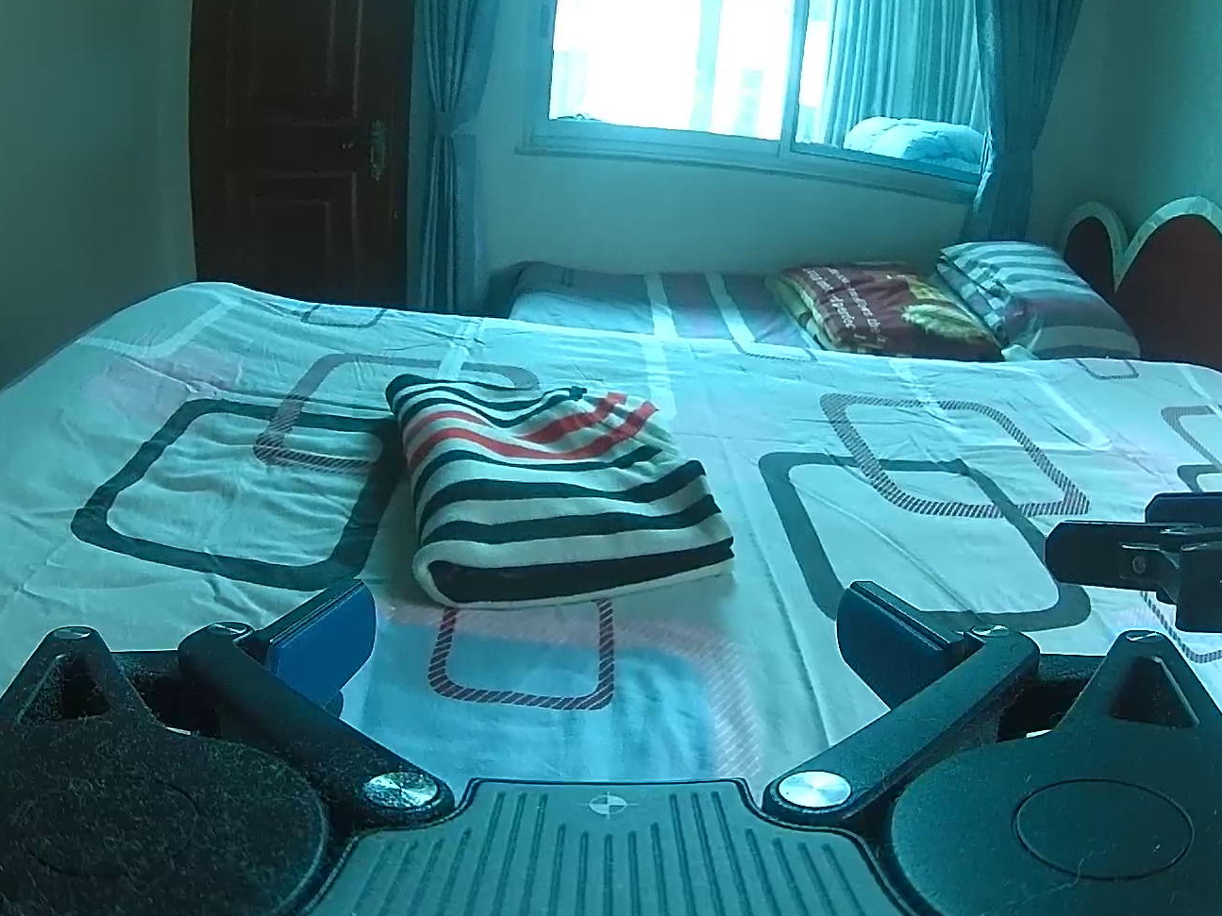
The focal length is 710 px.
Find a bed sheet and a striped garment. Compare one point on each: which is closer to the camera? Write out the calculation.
Bed sheet: at (181, 470), depth ~ 53.6 cm
Striped garment: at (563, 495), depth ~ 47.9 cm
Compare the depths: 47.9 < 53.6
Closer to the camera: striped garment
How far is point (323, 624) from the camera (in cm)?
11.2
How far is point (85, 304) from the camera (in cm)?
175.0
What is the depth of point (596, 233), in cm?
226.7
